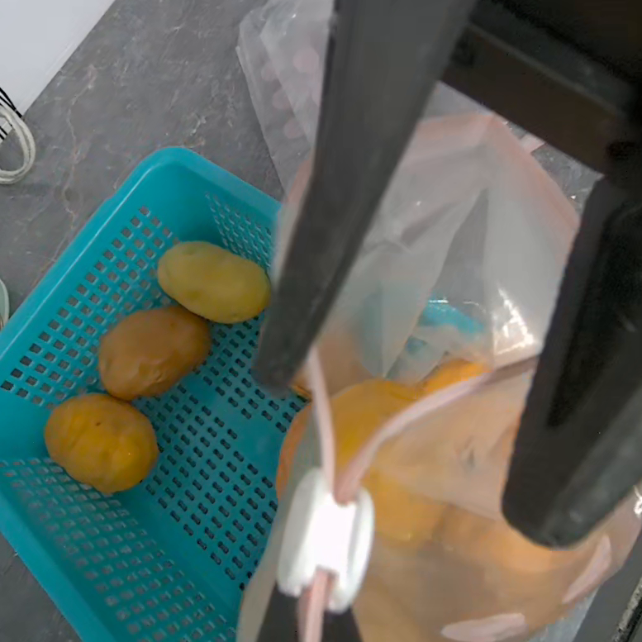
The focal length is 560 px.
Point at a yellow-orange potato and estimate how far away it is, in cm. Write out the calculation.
Location: (154, 349)
Edges: (98, 361), (209, 342)
Apparent size = √((209 - 98)² + (361 - 342)²) = 113 px
Actual size ≈ 8.4 cm
Distance from the camera = focal length × actual size / apparent size = 560 × 8.4 / 113 = 41.6 cm
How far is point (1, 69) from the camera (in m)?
0.621
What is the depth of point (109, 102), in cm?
61.6
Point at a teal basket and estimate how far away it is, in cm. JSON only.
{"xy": [142, 559], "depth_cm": 38.7}
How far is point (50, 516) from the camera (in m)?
0.368
